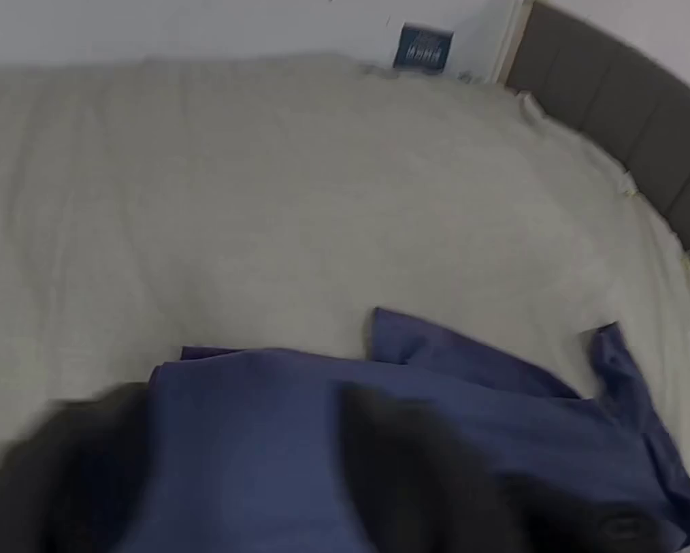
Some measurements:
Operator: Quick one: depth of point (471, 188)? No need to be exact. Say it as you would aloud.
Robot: Twenty-two inches
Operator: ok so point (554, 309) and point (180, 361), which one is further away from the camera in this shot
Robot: Point (554, 309)
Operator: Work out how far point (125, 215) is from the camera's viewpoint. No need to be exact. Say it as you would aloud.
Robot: Fourteen inches
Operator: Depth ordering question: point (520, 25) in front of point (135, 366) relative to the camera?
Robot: No
